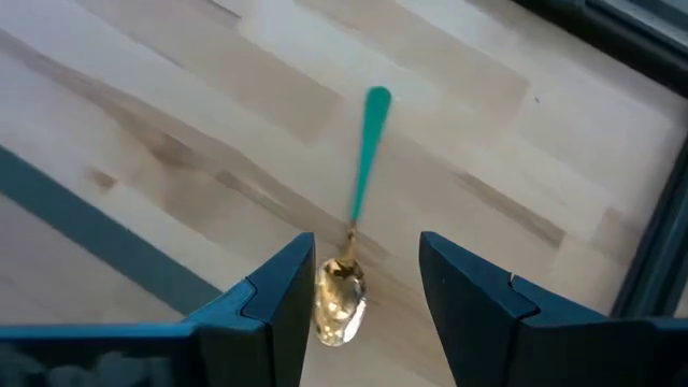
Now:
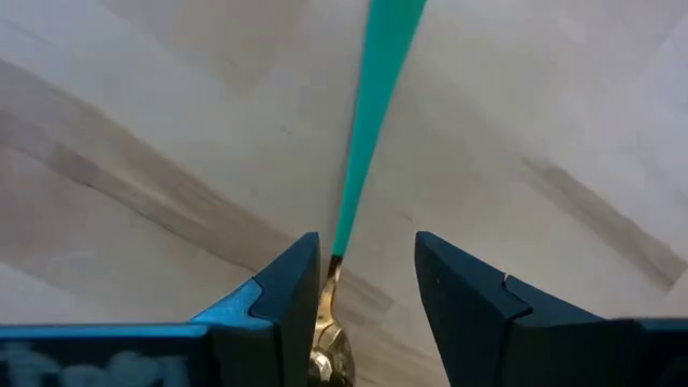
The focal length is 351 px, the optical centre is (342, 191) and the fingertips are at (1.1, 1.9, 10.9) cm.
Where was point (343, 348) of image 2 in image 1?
[359, 279]
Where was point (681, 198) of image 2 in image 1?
[550, 193]
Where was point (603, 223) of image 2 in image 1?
[507, 208]
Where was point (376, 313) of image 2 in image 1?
[379, 259]
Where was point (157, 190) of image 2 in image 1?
[266, 191]
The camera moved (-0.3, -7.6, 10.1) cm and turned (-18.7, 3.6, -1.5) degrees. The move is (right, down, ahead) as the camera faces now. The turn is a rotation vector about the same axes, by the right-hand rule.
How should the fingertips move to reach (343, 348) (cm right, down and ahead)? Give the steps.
Same point in image 1: (359, 279)
Lens distortion: small
Corrected for the turn = (359, 279) rotated by (18.7, -3.6, 1.5) degrees = (336, 163)
Parallax in y = 163 - 348 = -185 px
Pixels from centre = 163 - 191 = -28 px
Depth = (focal length × move down - pixels from centre × move ahead) / parallax = (351 × (-7.6) - (-28) × 10.1) / (-185) = (-2667.6 - (-282.8)) / (-185) = -2384.8 / (-185) = 12.9 cm
Right of the camera = (x - centre x) × depth / focal length = (343 - 342) × 12.9 / 351 = 0.0 cm
Down from the camera = (y - centre y) × depth / focal length = (348 - 191) × 12.9 / 351 = 5.8 cm
Offset = (right, down, depth) - fingertips = (0.0, 5.8, 12.9) - (1.1, 1.9, 10.9) = (-1.1, 3.9, 2.0) cm
Between the fingers? no
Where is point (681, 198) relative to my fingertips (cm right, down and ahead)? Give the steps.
Same point in image 1: (550, 193)
Lens distortion: small
Corrected for the turn = (550, 193) rotated by (18.7, -3.6, 1.5) degrees = (532, 82)
Parallax in x = 532 - 681 = -149 px
Pixels from centre = 532 - 342 = 190 px
Depth = (focal length × move right - pixels from centre × move ahead) / parallax = (351 × (-0.3) - 190 × 10.1) / (-149) = (-105.3 - 1919) / (-149) = -2024.3 / (-149) = 13.6 cm
Right of the camera ≈ 13.3 cm
Down from the camera ≈ 0.3 cm
Offset = (right, down, depth) - fingertips = (13.3, 0.3, 13.6) - (1.1, 1.9, 10.9) = (12.2, -1.6, 2.7) cm
Between the fingers? no
